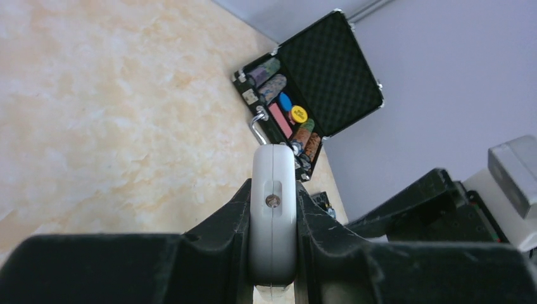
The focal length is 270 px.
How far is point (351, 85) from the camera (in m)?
0.778
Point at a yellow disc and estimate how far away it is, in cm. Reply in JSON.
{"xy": [299, 114], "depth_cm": 74.5}
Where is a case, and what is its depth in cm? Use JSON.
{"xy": [332, 87], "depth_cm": 78.1}
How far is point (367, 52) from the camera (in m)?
0.896
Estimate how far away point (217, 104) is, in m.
0.526
